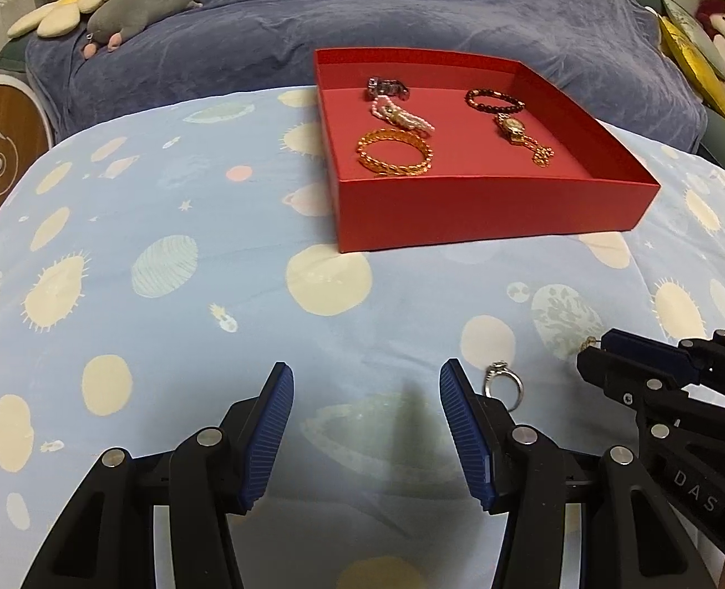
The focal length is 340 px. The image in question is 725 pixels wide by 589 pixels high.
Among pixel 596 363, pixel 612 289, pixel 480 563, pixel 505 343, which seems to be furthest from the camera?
pixel 612 289

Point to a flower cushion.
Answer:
[67,9]

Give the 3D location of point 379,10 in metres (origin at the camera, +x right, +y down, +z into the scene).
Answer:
(0.037, -0.677, 0.615)

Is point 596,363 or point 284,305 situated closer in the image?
point 596,363

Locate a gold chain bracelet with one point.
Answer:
(393, 152)

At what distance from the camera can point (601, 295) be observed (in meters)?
0.180

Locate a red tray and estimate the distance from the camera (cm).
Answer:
[488, 207], 17.5 cm

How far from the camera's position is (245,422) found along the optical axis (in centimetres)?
8.6

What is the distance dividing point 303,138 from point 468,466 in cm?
26.0

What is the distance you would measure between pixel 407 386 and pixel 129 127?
0.395 m

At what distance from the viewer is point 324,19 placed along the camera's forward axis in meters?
0.602

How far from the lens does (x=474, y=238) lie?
19.6 centimetres

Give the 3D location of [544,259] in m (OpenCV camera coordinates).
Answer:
(0.114, -0.022, 0.193)

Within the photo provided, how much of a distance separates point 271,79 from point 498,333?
0.783m

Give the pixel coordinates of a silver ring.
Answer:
(502,386)

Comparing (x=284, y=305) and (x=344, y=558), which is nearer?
(x=344, y=558)

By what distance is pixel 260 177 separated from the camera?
22.9cm

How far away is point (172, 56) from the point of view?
23.48 inches

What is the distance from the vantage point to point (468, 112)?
0.994ft

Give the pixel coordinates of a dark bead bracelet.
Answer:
(495,99)

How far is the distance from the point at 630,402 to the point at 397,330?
11.4cm

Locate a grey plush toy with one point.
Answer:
(143, 8)

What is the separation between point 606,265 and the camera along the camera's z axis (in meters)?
0.194
